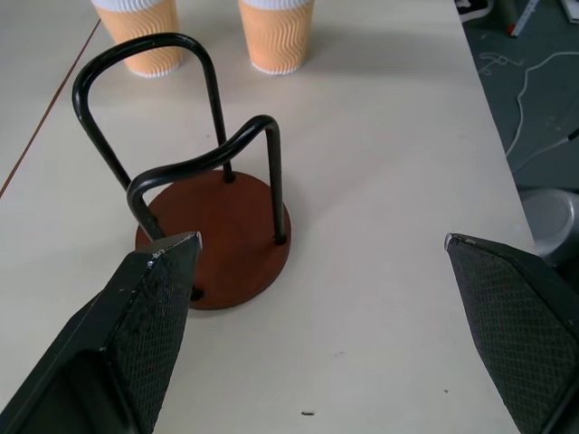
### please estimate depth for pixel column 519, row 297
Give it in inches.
The camera is 2.8 inches from pixel column 519, row 297.

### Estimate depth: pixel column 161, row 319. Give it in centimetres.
I'd say 7.5 centimetres.

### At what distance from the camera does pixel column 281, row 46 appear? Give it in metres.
Close to 0.294 metres.

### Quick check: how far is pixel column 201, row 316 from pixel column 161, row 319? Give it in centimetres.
About 14.5 centimetres, straight-line.

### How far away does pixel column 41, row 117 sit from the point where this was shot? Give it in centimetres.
It's about 28.9 centimetres away.

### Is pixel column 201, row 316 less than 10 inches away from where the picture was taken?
yes

